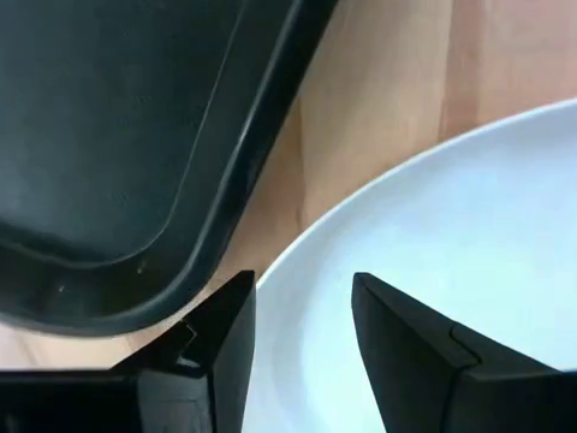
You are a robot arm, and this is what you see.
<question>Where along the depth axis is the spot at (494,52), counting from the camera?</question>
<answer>126 millimetres</answer>
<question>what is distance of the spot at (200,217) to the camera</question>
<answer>126 millimetres</answer>
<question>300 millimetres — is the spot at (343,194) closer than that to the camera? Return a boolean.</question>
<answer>true</answer>
